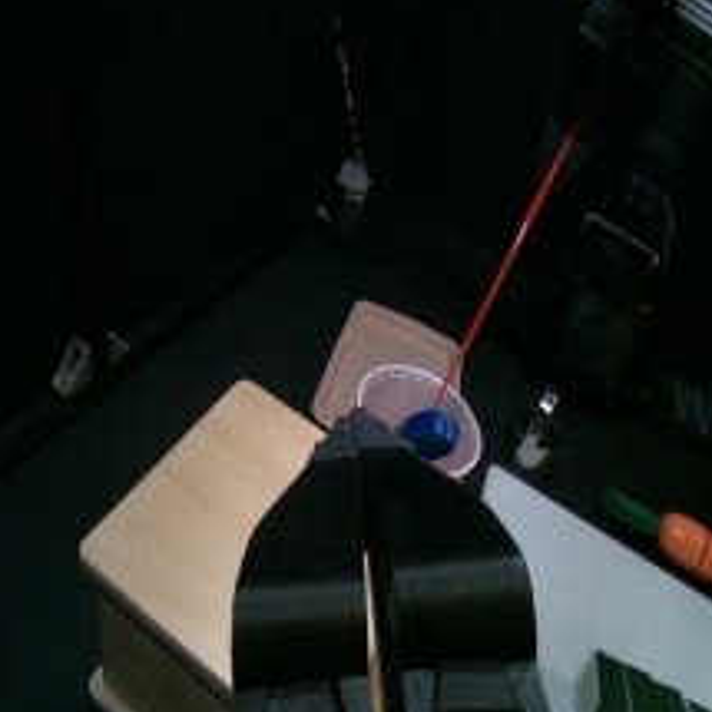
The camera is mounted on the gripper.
Q: Please tell me the depth of point (87, 34) as seen from the camera.
A: About 36.5cm
Q: From the camera's point of view, which is nearer: point (48, 534) or point (610, 365)?
A: Point (48, 534)
Q: Point (256, 273) is less than 31cm from camera, true? (Y/N)
A: N
Q: Depth reading at point (597, 352)?
A: About 65.1cm
Q: Tell me how far into the scene point (584, 352) sits, measured from the camera.
A: About 65.6cm
